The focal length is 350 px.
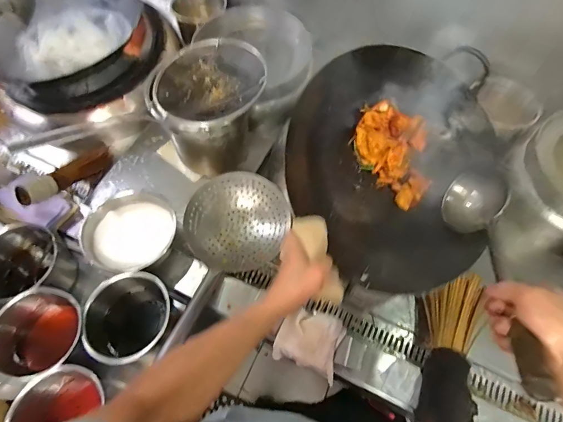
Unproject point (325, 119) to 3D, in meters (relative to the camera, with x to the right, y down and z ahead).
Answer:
(0.081, -0.165, 0.637)

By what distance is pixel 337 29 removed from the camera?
2.613 feet

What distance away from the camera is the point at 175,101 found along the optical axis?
29.84 inches

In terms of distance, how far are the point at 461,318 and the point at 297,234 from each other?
1.274ft

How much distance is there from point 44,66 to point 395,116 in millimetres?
915

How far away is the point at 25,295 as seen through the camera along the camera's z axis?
64.5 centimetres

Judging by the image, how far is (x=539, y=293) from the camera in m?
0.34

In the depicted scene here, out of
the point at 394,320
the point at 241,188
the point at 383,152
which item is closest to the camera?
the point at 383,152

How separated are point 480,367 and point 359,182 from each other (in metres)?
0.44

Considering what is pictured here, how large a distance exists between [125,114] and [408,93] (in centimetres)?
71.6

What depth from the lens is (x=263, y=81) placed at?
733 mm

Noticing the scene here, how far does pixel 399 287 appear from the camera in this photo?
628mm

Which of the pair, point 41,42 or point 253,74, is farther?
point 41,42

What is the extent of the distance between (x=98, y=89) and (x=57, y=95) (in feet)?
0.31

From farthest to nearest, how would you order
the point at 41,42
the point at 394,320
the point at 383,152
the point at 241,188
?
1. the point at 41,42
2. the point at 241,188
3. the point at 394,320
4. the point at 383,152

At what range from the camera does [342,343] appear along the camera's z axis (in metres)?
0.67

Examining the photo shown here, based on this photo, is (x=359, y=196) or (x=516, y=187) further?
(x=516, y=187)

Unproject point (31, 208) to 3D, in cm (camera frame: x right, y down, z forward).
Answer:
(-54.0, -0.5, 75.8)

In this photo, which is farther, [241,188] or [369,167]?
[241,188]

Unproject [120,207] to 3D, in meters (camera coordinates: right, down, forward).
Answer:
(-0.349, -0.008, 0.764)

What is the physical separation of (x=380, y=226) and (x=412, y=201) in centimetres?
8.6

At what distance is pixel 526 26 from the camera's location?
0.77m

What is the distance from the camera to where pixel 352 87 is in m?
0.63
